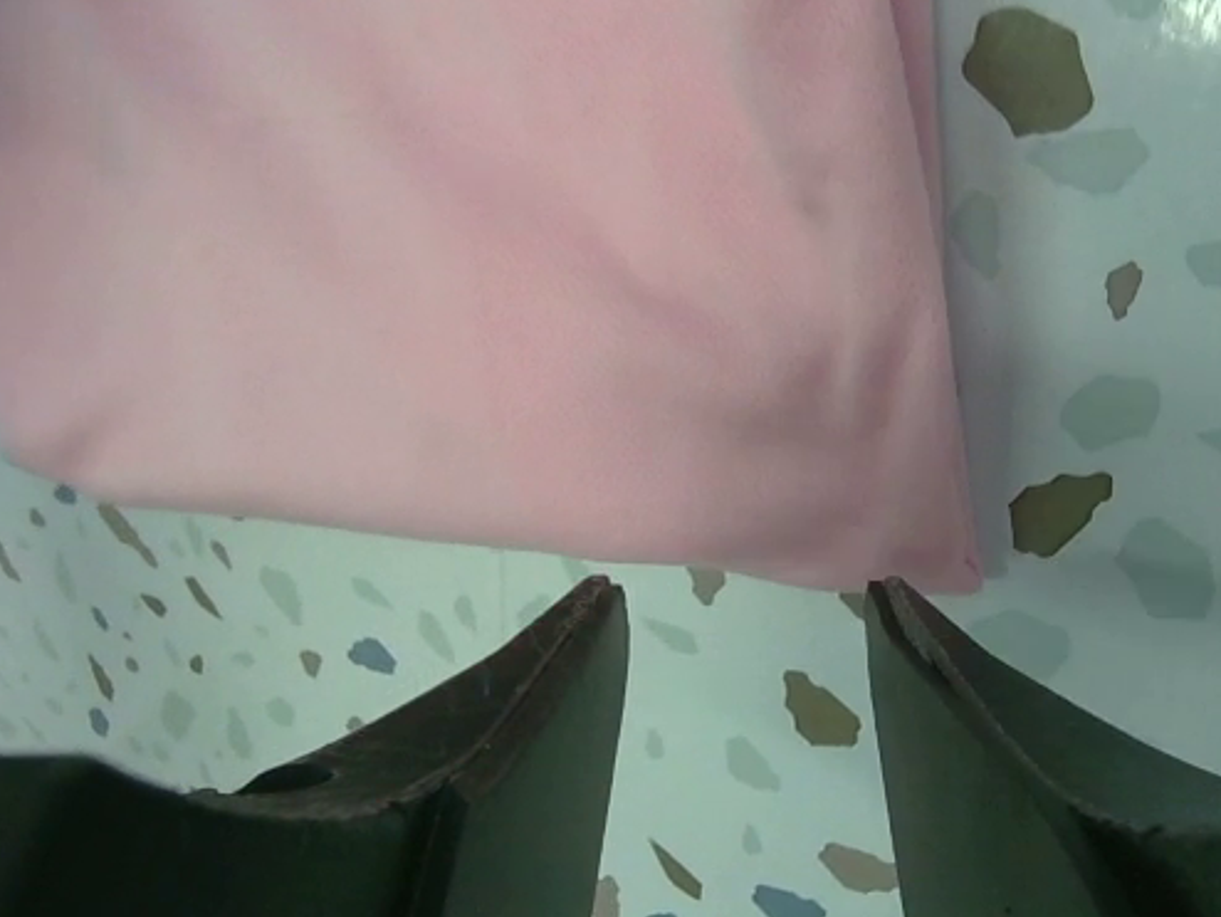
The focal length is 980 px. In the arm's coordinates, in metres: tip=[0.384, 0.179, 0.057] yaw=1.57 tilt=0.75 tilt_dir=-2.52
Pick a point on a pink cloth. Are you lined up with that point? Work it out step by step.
Pink cloth: at (493, 208)
Going straight down, the gripper lands at: (828, 536)
Offset right in the image ≈ -0.072 m
Offset up in the image ≈ 0.057 m
Image right, in the arm's axes = (cos(yaw), sin(yaw)) = (cos(1.57), sin(1.57)) = (0.001, 1.000)
Image up, in the arm's axes = (-sin(yaw), cos(yaw)) = (-1.000, 0.001)
Move = offset right * image right + offset up * image up = -0.072 * (0.001, 1.000) + 0.057 * (-1.000, 0.001) = (-0.057, -0.072) m
New position = tip + move = (0.384, 0.179) + (-0.057, -0.072) = (0.327, 0.107) m
Length of the move = sqrt((-0.057)^2 + (-0.072)^2) = 0.092 m
Lined up (within 0.02 m)? 0.092 >= 0.02, so no
